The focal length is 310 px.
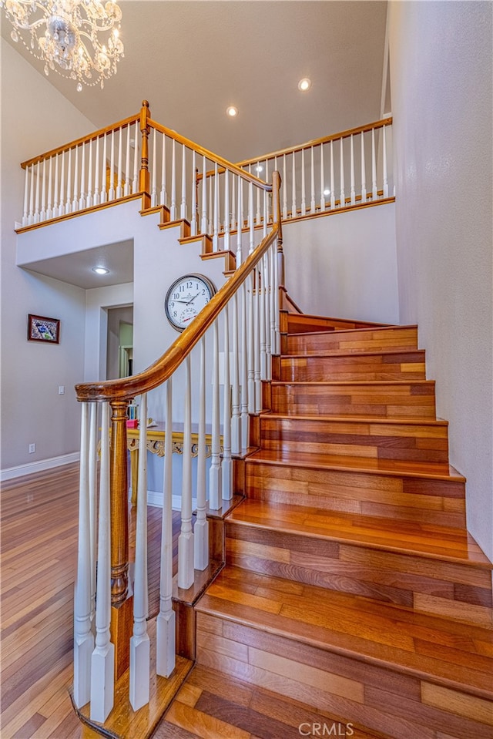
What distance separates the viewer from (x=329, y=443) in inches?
63.1

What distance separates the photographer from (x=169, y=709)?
35.6 inches

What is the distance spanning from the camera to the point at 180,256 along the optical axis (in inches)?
109

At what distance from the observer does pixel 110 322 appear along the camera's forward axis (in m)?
5.00

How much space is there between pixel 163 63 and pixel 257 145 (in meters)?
1.82

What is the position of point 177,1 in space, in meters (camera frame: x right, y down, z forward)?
(-0.75, -4.01, 3.34)

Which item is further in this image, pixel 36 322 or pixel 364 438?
pixel 36 322

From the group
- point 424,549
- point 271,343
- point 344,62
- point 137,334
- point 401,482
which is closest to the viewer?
point 424,549

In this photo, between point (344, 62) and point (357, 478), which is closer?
point (357, 478)

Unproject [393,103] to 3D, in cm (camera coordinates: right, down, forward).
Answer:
(142, -258, 298)

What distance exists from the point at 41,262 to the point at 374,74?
15.9 ft

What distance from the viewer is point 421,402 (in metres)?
1.64

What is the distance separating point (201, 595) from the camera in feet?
3.63

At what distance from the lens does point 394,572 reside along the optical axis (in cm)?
106

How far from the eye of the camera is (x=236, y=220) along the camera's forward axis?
13.7 feet

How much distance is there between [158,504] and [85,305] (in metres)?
3.35

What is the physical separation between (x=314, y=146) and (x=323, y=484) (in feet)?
13.1

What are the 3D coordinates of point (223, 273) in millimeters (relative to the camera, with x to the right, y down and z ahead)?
(-201, -822, 2623)

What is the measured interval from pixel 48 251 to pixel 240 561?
3.77 metres

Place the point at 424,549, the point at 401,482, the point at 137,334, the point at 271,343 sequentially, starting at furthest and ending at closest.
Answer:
the point at 137,334, the point at 271,343, the point at 401,482, the point at 424,549

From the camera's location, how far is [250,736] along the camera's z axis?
849 mm

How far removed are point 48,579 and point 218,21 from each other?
5.51 meters

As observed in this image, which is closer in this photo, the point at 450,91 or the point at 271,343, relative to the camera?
the point at 450,91
